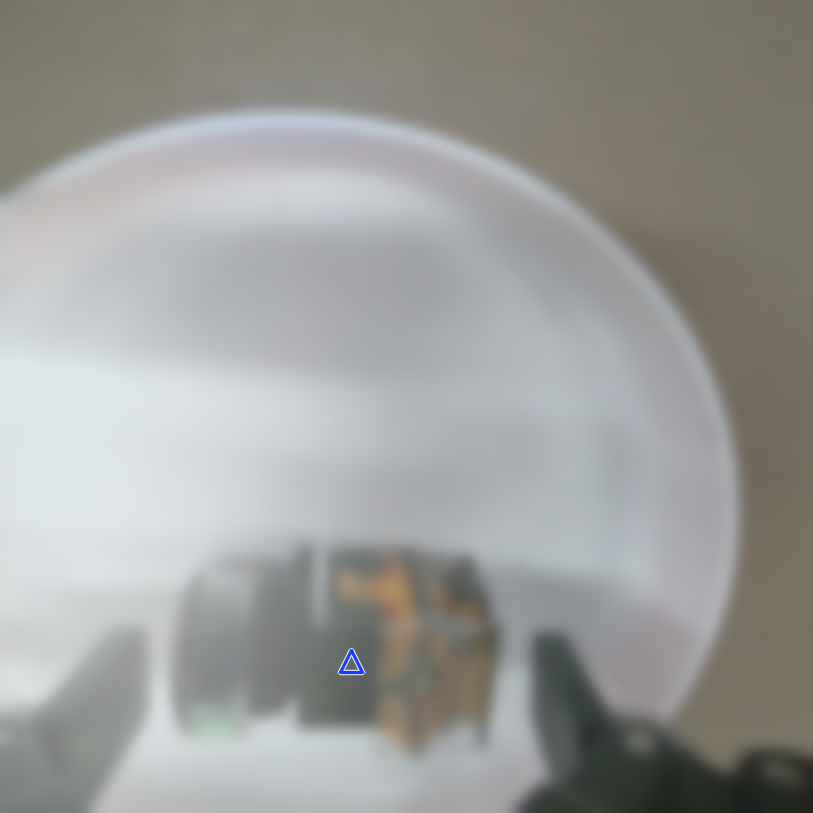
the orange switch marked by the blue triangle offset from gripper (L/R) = right by 3 mm
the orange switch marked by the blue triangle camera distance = 134 mm
